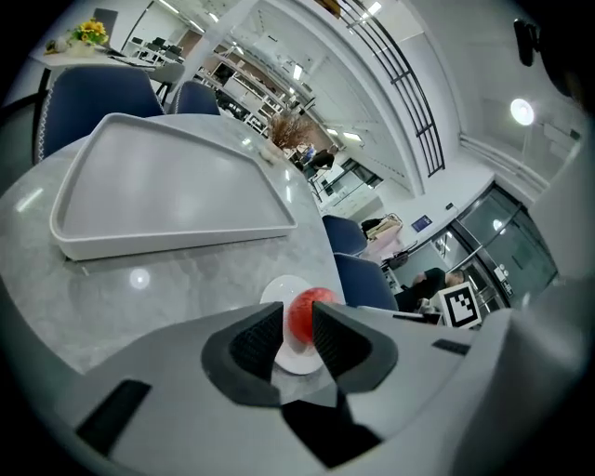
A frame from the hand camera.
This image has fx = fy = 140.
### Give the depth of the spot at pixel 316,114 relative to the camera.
463.3 cm

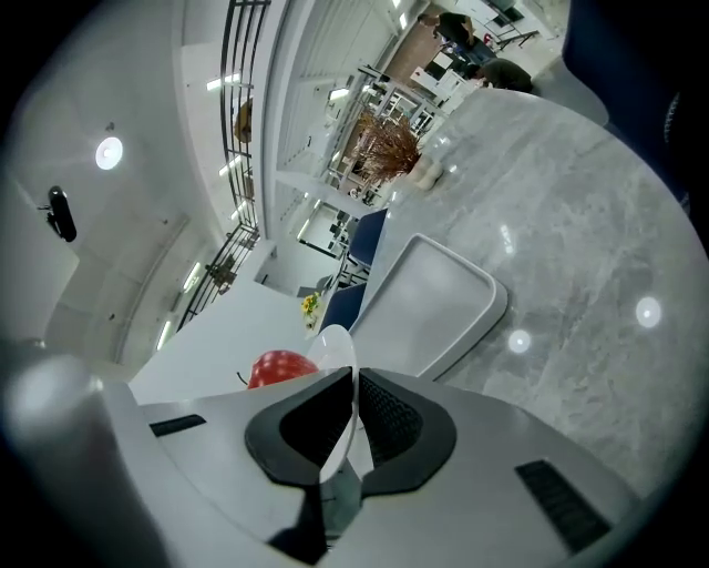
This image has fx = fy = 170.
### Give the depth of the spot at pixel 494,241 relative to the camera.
19.1 cm

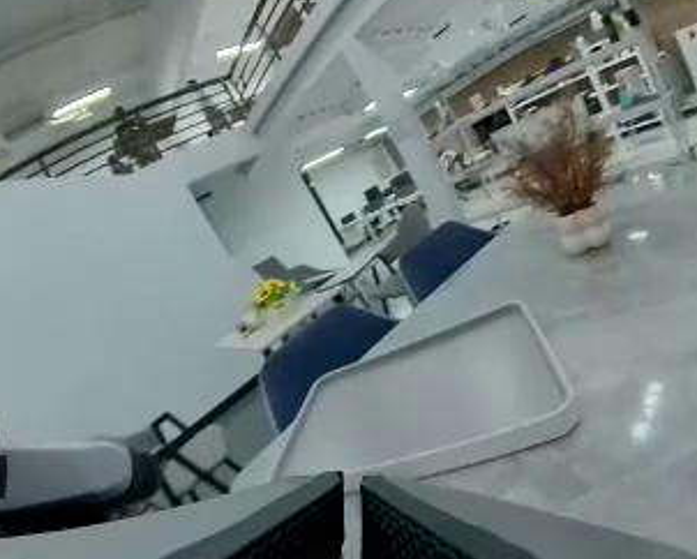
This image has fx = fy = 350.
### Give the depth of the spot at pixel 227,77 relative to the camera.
480.4 cm

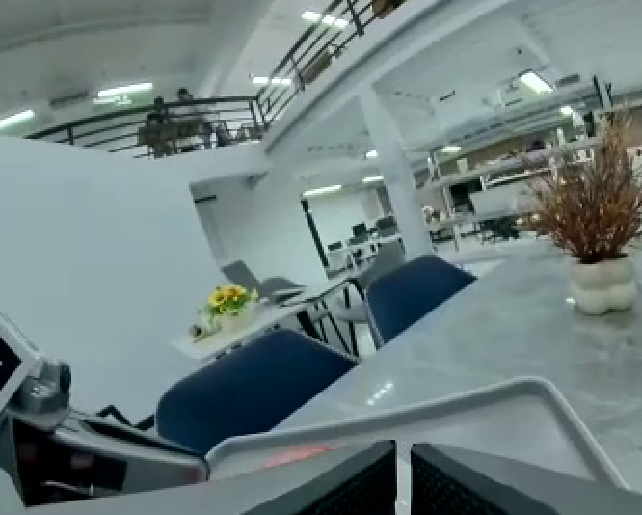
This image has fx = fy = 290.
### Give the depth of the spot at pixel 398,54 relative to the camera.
257.5 cm

